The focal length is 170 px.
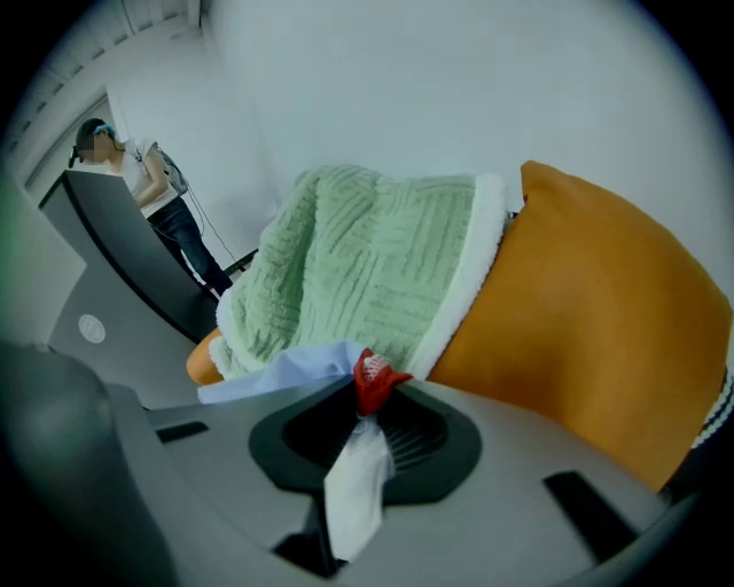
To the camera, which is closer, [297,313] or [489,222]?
[489,222]

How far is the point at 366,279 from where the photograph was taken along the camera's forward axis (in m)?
0.18

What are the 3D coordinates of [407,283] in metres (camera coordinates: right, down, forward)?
(0.037, -0.009, 0.165)

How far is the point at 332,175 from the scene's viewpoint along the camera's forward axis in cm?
21.2

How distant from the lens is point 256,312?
0.20 m

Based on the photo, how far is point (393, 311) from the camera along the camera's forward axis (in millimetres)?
165

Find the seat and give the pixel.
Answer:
(595, 321)

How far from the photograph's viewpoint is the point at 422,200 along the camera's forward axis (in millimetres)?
177

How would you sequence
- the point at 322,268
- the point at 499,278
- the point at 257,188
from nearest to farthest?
the point at 499,278 < the point at 322,268 < the point at 257,188

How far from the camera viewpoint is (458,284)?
14.9 cm

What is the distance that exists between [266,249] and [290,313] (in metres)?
0.09

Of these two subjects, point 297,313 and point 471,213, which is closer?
point 471,213

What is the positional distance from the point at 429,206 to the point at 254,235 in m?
1.65

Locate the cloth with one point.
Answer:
(287, 373)

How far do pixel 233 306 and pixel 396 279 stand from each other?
8.75 inches

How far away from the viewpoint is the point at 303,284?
0.22 m

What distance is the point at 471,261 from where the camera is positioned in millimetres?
145

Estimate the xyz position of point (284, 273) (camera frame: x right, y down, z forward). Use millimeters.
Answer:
(-109, -25, 209)

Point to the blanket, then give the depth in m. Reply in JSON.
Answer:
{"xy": [368, 265], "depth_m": 0.184}

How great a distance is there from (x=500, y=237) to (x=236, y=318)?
0.32 metres
